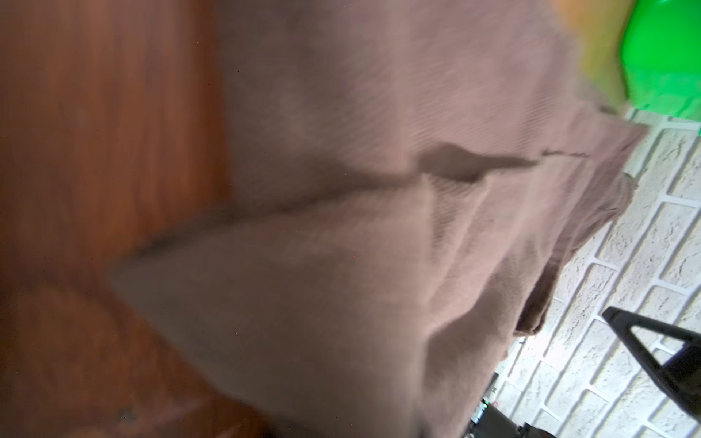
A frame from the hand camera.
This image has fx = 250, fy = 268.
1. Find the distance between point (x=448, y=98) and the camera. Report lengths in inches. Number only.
2.9
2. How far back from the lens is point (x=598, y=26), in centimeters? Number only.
16.5
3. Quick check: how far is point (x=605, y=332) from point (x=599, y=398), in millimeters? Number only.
143
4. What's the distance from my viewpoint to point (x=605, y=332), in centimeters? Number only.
53.6
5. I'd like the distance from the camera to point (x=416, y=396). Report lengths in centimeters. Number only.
7.2
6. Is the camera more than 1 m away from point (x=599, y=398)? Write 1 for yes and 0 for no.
0
